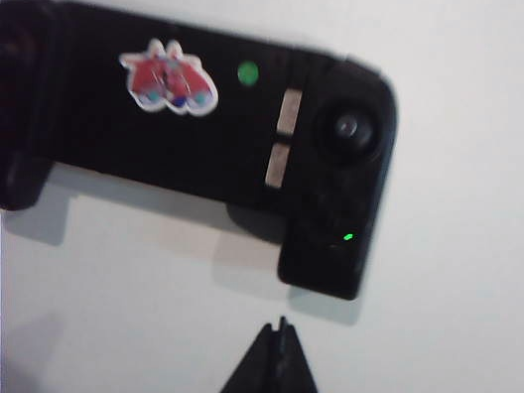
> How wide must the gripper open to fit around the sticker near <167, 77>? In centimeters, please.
about 3.6 centimeters
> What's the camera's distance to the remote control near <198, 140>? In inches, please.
about 8.2 inches
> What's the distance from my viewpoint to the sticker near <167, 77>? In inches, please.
about 8.2 inches
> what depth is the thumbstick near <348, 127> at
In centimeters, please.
about 18.8 centimeters
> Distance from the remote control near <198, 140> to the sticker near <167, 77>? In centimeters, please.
about 3.2 centimeters
